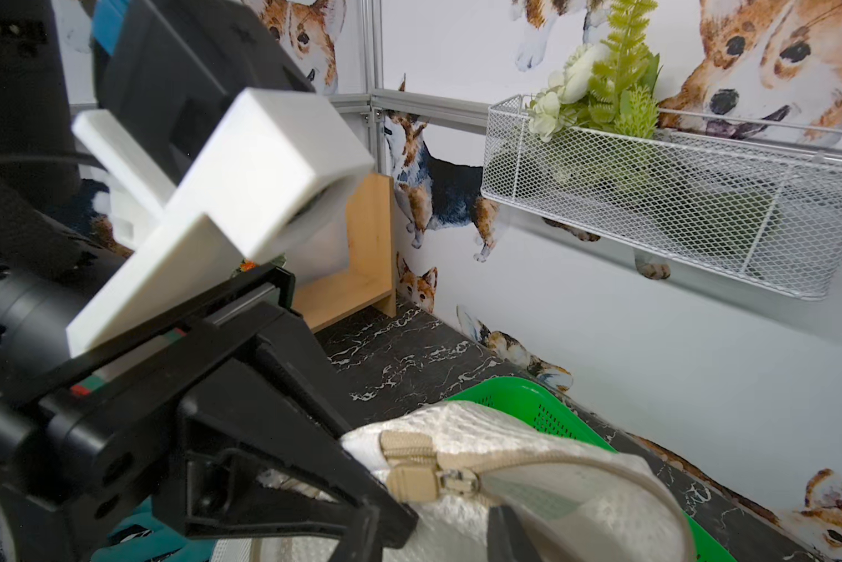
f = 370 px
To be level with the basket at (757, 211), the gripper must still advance 284 millimeters.
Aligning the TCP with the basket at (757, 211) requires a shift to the right.
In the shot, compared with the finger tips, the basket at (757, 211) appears higher.
